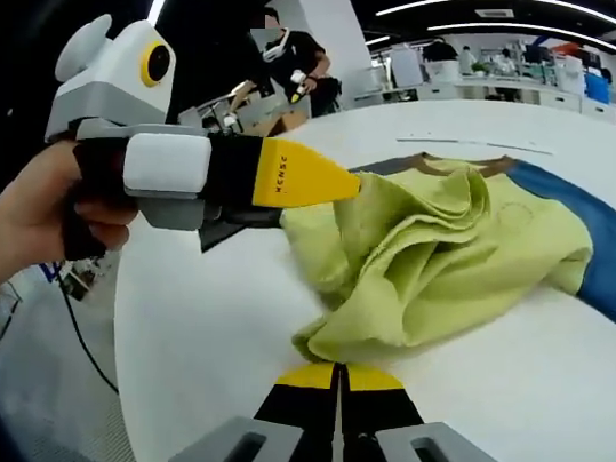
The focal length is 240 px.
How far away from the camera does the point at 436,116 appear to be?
52.4 cm

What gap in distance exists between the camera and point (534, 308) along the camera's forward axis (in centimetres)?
8.8

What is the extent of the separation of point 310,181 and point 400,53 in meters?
2.518

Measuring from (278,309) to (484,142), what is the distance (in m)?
0.387

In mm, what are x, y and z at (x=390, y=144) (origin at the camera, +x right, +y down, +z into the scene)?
(149, -164, 414)

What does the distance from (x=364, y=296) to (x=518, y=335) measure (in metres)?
0.092

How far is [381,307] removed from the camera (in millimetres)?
103

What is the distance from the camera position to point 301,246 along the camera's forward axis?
191 millimetres

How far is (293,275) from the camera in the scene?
204 millimetres

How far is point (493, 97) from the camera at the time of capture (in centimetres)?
295.5

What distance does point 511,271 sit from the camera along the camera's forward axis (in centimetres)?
10.3

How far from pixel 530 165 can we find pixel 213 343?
38.4 centimetres

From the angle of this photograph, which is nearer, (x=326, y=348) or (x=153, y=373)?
(x=326, y=348)

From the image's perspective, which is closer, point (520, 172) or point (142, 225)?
point (520, 172)

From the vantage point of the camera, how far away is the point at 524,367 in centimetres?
6.9

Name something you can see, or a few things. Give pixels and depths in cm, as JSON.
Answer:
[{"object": "desk", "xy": [209, 332], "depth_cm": 18.3}, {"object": "person", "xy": [289, 57], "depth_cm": 124.3}]

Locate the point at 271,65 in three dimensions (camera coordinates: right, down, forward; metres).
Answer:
(-0.265, -1.071, 1.297)

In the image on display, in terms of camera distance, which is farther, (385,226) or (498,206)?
(498,206)
